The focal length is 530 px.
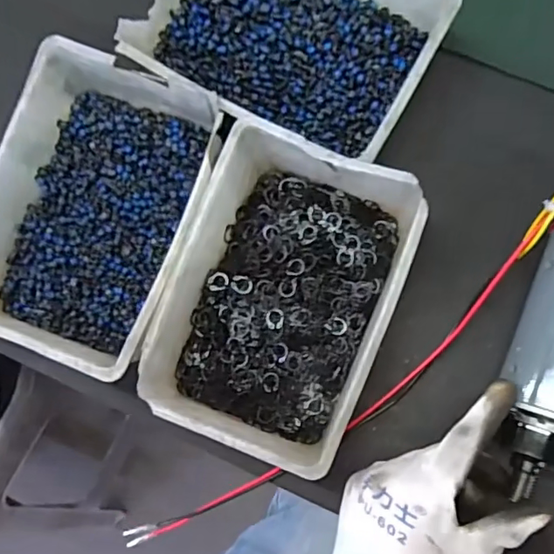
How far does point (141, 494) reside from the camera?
1100mm

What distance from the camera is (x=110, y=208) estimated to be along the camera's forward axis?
432 millimetres

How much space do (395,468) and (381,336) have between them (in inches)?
3.26

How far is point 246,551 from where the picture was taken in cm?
51.7

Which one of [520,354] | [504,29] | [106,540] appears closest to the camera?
[520,354]

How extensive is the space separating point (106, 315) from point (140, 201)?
0.089m

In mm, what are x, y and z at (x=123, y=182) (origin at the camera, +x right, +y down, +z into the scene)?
(-110, -65, 434)

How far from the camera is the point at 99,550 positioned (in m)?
1.369

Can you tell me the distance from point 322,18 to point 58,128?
20.9 centimetres

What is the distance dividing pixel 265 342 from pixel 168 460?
0.797m

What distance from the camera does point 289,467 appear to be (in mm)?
316

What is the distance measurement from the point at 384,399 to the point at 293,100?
232 mm

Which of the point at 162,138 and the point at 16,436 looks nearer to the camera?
the point at 162,138

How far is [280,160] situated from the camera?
1.329ft

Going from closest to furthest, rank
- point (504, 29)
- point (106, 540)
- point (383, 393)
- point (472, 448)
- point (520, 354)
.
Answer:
point (472, 448)
point (520, 354)
point (383, 393)
point (504, 29)
point (106, 540)

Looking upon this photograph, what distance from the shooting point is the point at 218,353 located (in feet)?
1.228

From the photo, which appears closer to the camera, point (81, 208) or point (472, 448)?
point (472, 448)

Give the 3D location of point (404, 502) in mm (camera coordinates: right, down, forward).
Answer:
(71, 126, 273)

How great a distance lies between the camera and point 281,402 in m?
0.369

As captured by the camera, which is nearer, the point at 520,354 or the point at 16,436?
the point at 520,354

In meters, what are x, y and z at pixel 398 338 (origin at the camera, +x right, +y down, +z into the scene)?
(0.090, 0.046, 0.379)

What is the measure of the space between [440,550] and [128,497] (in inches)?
38.19

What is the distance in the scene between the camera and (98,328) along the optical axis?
1.316ft
